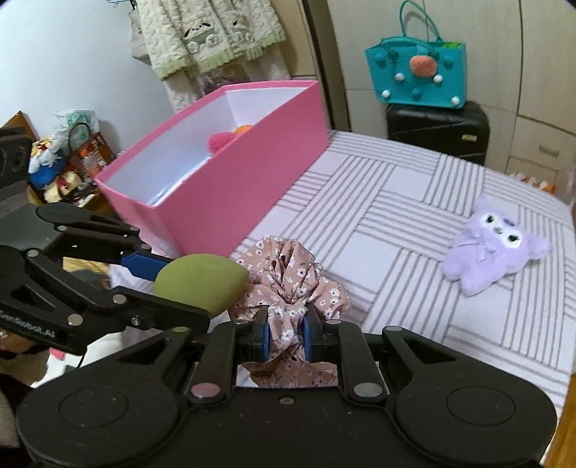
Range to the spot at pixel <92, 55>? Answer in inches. 34.4 in.
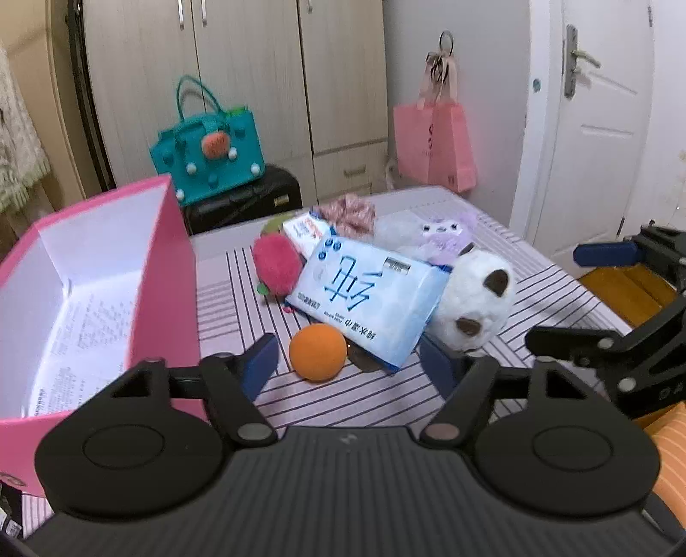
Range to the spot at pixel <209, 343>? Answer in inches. 9.7 in.
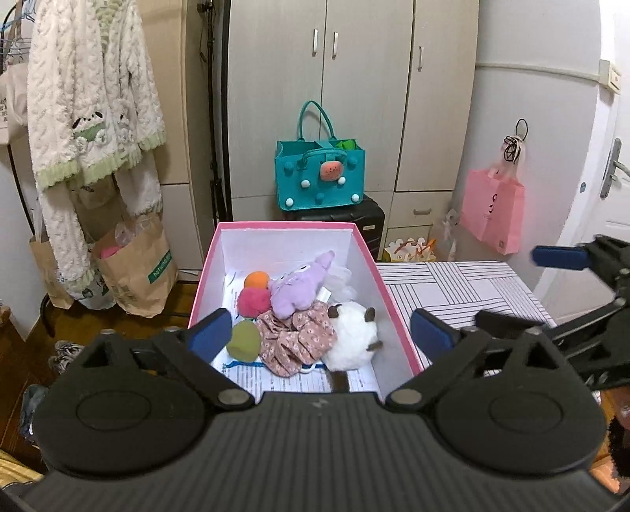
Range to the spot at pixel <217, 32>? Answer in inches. 35.9 in.
